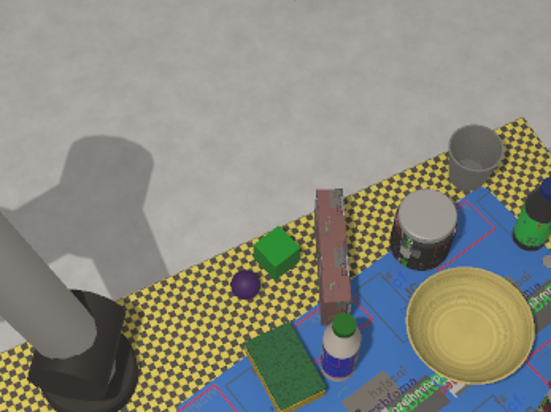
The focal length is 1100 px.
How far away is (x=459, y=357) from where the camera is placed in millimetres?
1522

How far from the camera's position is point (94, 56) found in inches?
106.06

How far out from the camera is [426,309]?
1.544m

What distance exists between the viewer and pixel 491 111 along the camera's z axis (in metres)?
2.622

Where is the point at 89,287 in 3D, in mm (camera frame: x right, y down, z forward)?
(-408, 179, 2397)

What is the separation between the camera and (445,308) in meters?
1.556

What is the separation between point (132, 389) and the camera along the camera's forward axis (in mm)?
1480

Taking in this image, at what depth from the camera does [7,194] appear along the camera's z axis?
8.227 ft

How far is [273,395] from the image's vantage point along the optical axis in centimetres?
146.2

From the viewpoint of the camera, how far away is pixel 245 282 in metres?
1.533

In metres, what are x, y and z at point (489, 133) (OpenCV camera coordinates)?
(0.310, -0.104, 1.616)
